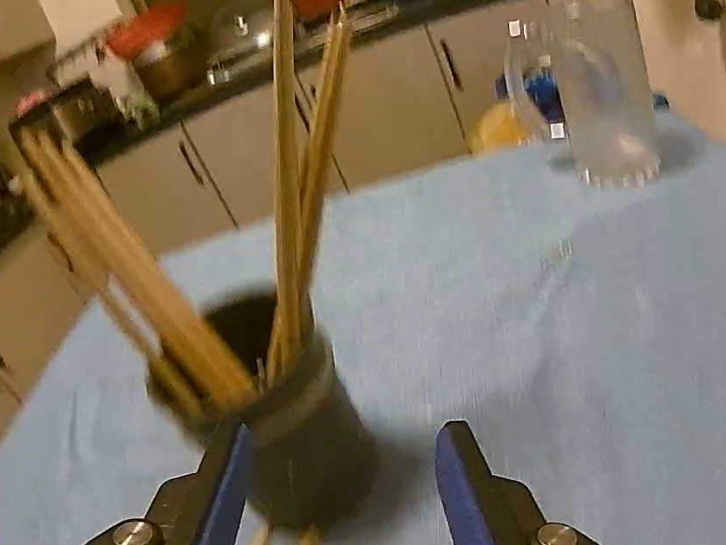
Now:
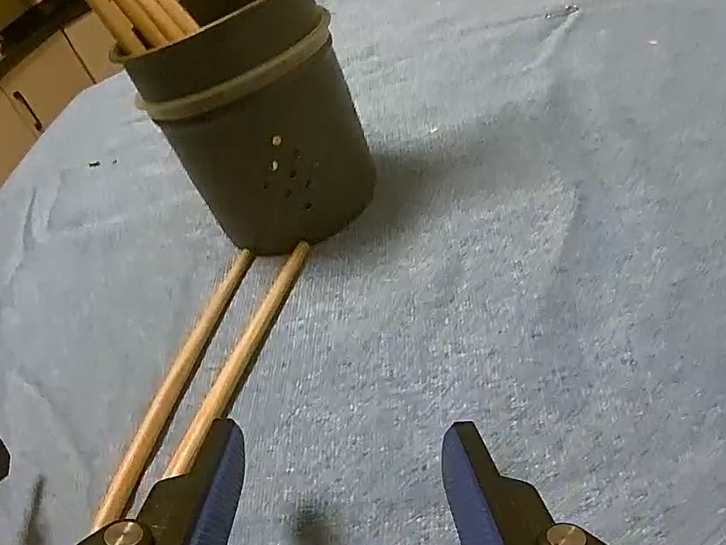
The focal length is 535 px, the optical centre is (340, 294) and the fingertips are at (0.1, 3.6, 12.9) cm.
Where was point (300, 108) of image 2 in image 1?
[310, 434]
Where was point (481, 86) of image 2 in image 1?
[476, 359]
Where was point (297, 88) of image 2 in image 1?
[307, 425]
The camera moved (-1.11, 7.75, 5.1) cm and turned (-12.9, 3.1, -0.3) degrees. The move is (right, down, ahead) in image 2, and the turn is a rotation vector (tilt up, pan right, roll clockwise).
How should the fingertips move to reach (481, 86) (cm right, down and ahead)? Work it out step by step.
Same point in image 1: (476, 359)
Lens distortion: too large to triangulate
Estimated depth ≈ 25.9 cm
Right of the camera ≈ 7.4 cm
Down from the camera ≈ -10.9 cm
Offset = (right, down, depth) - fingertips = (7.4, -10.9, 25.9) - (0.1, 3.6, 12.9) = (7.3, -14.5, 13.0) cm
Between the fingers? no
